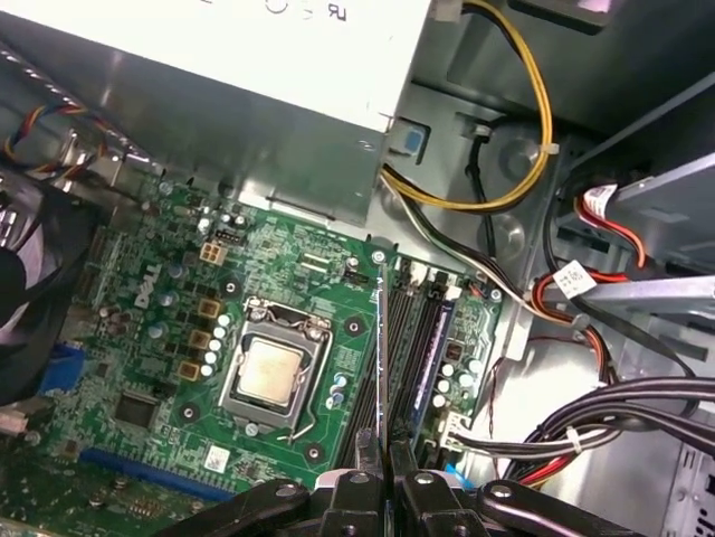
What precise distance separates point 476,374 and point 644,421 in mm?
85

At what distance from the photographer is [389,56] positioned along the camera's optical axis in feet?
0.403

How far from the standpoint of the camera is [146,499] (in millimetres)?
218

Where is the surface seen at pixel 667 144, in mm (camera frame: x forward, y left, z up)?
(184, -131, 54)

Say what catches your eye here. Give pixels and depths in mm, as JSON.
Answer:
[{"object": "black sockets", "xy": [418, 349], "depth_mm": 252}, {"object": "processor", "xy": [270, 369], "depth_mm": 249}]

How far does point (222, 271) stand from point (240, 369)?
58 mm

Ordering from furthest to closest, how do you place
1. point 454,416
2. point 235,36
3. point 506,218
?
point 506,218 > point 454,416 > point 235,36

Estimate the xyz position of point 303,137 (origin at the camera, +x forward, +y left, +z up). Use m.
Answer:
(0.145, 0.017, 0.045)

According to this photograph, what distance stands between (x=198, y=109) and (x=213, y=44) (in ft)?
0.107

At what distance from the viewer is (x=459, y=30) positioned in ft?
0.724

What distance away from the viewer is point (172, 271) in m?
0.251

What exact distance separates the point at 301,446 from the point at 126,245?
0.508 ft

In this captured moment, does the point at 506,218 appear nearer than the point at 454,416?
No

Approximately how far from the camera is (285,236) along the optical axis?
26.2 centimetres

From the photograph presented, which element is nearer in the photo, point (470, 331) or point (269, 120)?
point (269, 120)

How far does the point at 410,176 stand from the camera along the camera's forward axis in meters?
0.277

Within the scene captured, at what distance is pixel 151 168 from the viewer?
0.266 m

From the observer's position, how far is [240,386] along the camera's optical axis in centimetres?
24.8
